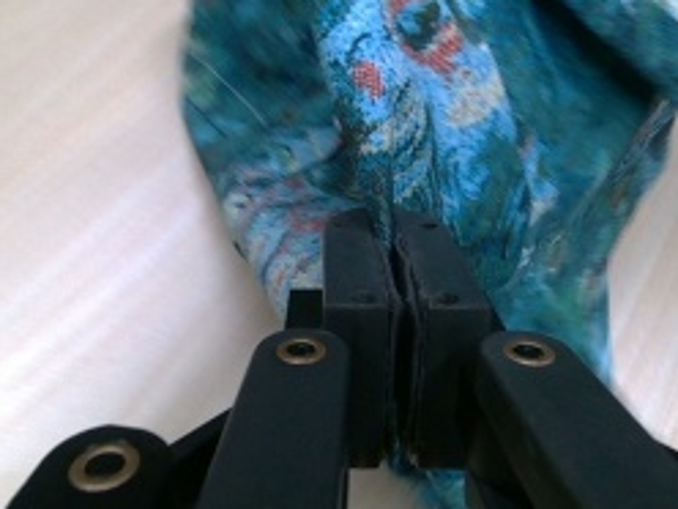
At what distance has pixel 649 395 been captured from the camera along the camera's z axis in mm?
207

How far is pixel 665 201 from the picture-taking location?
24.8 cm

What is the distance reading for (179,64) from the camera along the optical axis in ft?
0.855

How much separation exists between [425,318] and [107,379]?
14.3 centimetres

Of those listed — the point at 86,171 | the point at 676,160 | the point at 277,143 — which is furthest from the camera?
the point at 676,160

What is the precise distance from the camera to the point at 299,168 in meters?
0.189

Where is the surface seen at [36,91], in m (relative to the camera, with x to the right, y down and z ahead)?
(-0.128, -0.069, 0.246)

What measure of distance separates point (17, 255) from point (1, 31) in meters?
0.120

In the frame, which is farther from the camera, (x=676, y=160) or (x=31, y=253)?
(x=676, y=160)

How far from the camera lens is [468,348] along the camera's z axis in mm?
83

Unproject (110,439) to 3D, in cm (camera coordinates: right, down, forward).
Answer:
(-2.5, 2.0, 6.4)

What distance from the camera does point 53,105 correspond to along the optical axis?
0.244 metres

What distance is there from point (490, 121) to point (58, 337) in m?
0.154

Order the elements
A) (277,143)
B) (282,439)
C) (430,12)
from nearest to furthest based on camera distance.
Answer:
(282,439) → (430,12) → (277,143)

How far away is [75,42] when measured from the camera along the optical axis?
0.262 metres

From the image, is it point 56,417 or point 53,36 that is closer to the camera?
point 56,417

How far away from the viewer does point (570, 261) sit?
0.186 metres

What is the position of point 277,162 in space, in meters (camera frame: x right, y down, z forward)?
(-0.020, -0.030, 0.194)

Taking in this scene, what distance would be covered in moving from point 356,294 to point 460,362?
0.017 metres

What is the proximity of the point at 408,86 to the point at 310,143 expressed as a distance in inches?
2.77

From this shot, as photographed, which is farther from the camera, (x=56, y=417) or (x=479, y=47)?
(x=56, y=417)

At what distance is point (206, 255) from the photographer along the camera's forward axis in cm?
21.6

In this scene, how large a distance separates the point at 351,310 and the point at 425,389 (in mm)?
16
